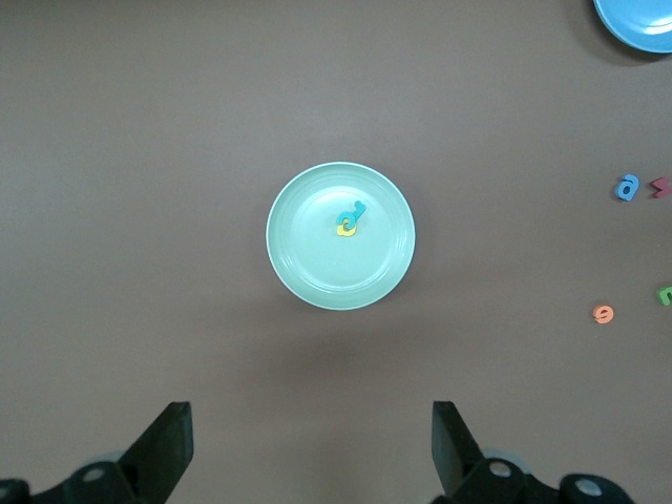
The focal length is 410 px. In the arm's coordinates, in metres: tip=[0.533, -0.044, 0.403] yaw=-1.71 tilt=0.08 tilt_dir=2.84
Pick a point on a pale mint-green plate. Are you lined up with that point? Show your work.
Pale mint-green plate: pixel (334, 272)
Going straight down, the gripper lands at: (335, 252)
Gap right in the image ≈ -0.002 m
Gap up in the image ≈ -0.029 m
Image right, in the arm's axes = (cos(yaw), sin(yaw)) = (cos(-1.71), sin(-1.71)) = (-0.139, -0.990)
Image up, in the arm's axes = (-sin(yaw), cos(yaw)) = (0.990, -0.139)
Move = gap right * image right + gap up * image up = -0.002 * (-0.139, -0.990) + (-0.029) * (0.990, -0.139) = (-0.028, 0.006) m
New position = tip + move = (0.533, -0.044) + (-0.028, 0.006) = (0.505, -0.038) m
Distance to move = sqrt((-0.028)^2 + 0.006^2) = 0.029 m
Lined up (within 0.02 m)? 0.029 >= 0.02, so no
